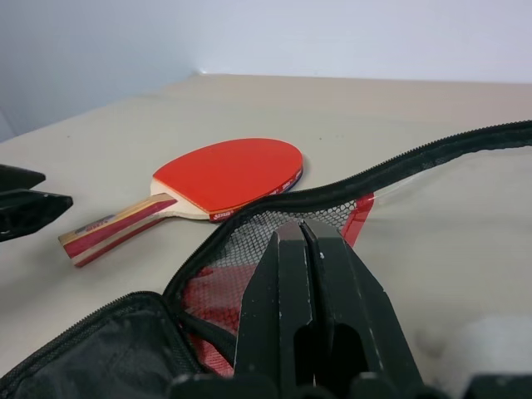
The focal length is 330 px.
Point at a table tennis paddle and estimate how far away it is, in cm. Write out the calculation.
Pixel: (214, 179)
Opposite edges: (61, 244), (297, 149)
Apparent size = √((297 − 61)² + (244 − 149)²) = 254 px
Real size ≈ 23.2 cm
Distance from the camera = focal length × real size ÷ apparent size = 330 × 23.2 ÷ 254 = 30.1 cm
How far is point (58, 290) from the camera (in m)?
0.232
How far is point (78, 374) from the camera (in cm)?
16.8
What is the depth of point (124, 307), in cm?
19.3
